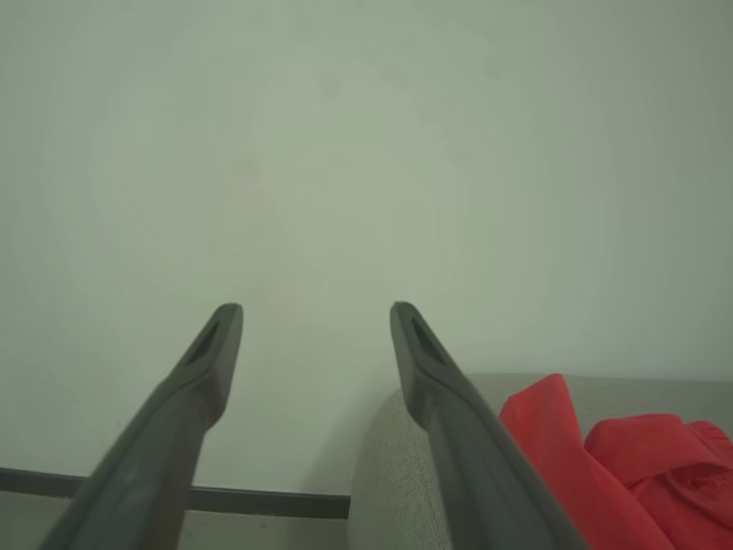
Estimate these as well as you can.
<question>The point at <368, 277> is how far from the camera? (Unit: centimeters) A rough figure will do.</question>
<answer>47</answer>
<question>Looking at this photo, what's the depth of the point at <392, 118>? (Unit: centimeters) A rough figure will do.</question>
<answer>42</answer>
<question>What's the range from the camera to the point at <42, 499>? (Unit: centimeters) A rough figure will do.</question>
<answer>54</answer>
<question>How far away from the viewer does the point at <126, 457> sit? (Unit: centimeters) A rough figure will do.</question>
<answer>6</answer>
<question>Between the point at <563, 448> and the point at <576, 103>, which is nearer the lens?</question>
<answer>point at <563, 448></answer>
